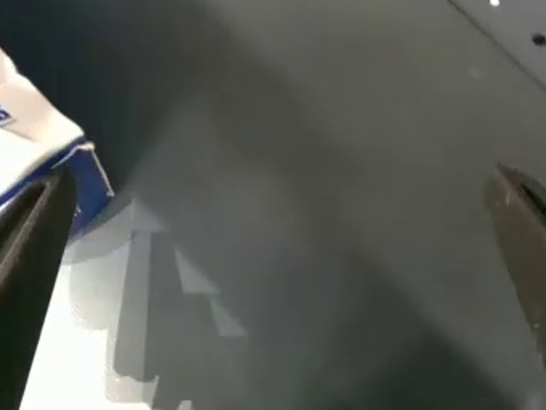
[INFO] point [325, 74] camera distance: 219 mm
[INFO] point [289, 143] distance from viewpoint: 207 mm
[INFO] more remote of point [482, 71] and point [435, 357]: Point [482, 71]
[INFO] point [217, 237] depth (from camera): 191 mm
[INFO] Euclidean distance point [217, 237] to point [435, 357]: 89 mm
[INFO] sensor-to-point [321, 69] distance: 219 mm
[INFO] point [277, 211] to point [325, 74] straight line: 62 mm
